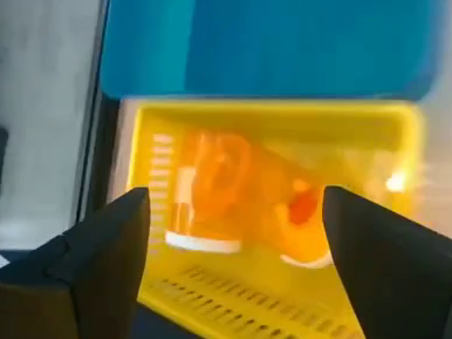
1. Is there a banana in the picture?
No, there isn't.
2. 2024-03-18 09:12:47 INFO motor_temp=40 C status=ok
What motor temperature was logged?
The logged motor temperature was 40 C.
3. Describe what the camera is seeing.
A yellow basket with slotted sides holds shiny, see-through orange items, with a blue container just above it. Dark gripper fingers reach in from the lower corners, and there is a grey surface on the left. The picture is rather blurry.
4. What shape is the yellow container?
Roughly rectangular
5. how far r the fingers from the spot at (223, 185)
About 9.7 cm straight-line.
